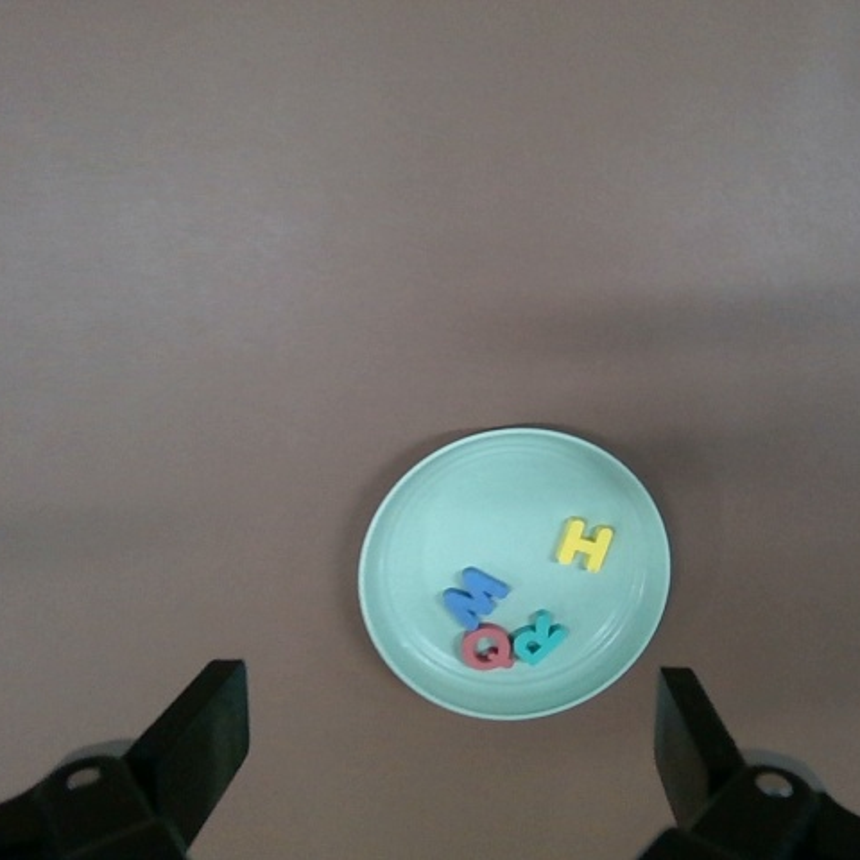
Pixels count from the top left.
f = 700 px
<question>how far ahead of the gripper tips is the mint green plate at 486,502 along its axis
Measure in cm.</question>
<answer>Around 29.1 cm.</answer>
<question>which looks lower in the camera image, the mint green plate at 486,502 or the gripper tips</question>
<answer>The gripper tips.</answer>
